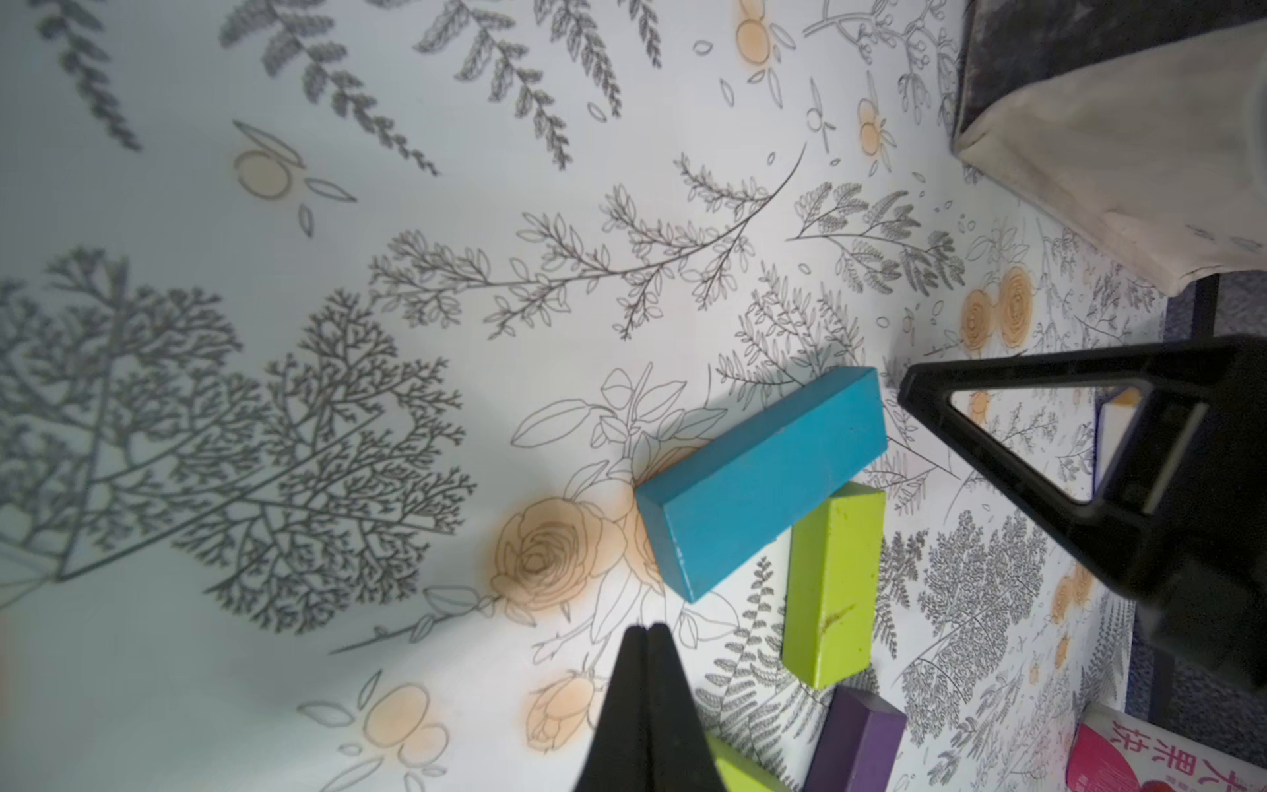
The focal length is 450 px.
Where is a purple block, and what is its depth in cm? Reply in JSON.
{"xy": [864, 727], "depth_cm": 16.0}
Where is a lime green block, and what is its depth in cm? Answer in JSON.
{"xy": [838, 537], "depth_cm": 14.2}
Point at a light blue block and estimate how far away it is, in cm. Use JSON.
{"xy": [728, 499], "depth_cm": 11.8}
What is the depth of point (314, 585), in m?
0.085
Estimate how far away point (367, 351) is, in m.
0.086
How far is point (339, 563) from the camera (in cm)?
8.7
